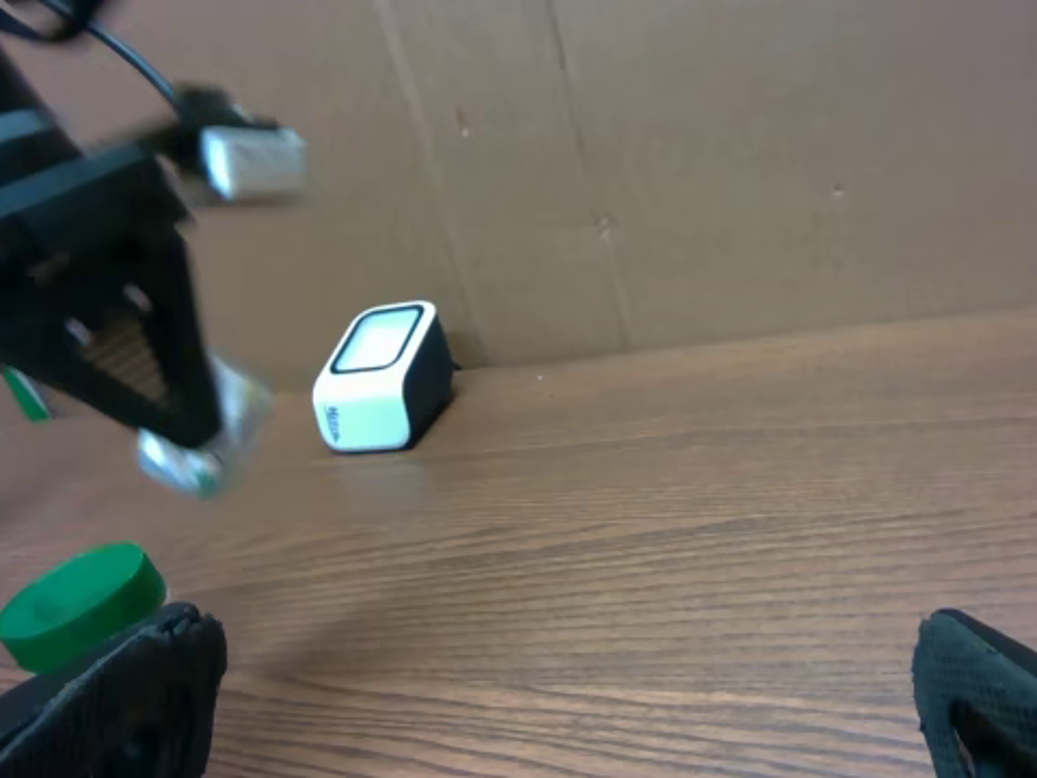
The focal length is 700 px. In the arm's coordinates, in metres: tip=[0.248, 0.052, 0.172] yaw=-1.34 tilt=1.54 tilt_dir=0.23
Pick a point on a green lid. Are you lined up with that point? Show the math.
Green lid: pixel (100, 593)
Going straight down, the gripper lands: below the picture
Offset right in the picture ≈ -0.260 m
Offset up in the picture ≈ 0.182 m
Picture right, in the arm's axes = (cos(yaw), sin(yaw)) = (cos(-1.34), sin(-1.34)) = (0.229, -0.973)
Picture up, in the arm's axes = (-sin(yaw), cos(yaw)) = (0.973, 0.229)
Move = offset right × picture right + offset up × picture up = -0.260 × (0.229, -0.973) + 0.182 × (0.973, 0.229) = (0.118, 0.295) m
Target = tip + move = (0.248, 0.052) + (0.118, 0.295) = (0.366, 0.347) m
Length of the move = √(0.118² + 0.295²) = 0.318 m
Lined up (within 0.02 m)? 0.318 ≥ 0.02, so no
